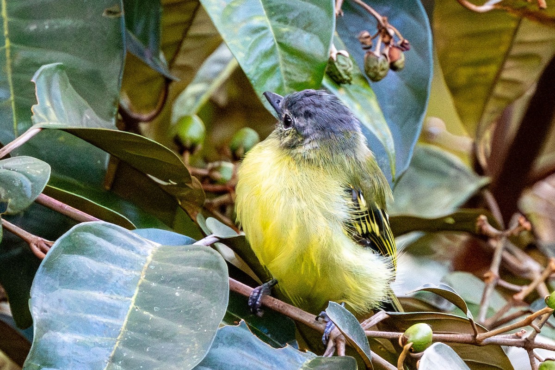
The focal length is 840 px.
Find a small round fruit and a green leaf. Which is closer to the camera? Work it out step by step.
Small round fruit: at (189, 133), depth: about 23.3 cm
Green leaf: at (109, 138), depth: about 17.1 cm
Compare the depths: 17.1 < 23.3
Answer: green leaf
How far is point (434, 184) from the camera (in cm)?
29.7
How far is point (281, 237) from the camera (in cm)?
19.5
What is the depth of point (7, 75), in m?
0.182
